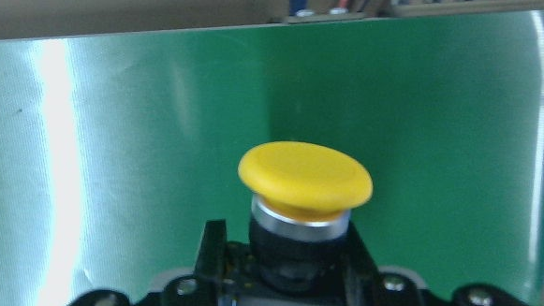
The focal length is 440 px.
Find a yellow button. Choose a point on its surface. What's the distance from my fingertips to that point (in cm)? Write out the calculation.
Where the fingertips would meet: pixel (278, 246), depth: about 16.0 cm
Yellow button: pixel (305, 181), depth: about 13.5 cm
Ahead = object depth - fingertip depth = 13.5 - 16.0 = -2.5 cm
Right of the fingertips: about 0.7 cm
Down from the fingertips: about -2.9 cm
Total distance = sqrt(ahead^2 + right^2 + down^2) = sqrt((-2.5)^2 + 0.7^2 + (-2.9)^2) = 3.9 cm
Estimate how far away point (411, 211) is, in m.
0.20
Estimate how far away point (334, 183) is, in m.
0.14
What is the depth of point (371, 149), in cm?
19.9
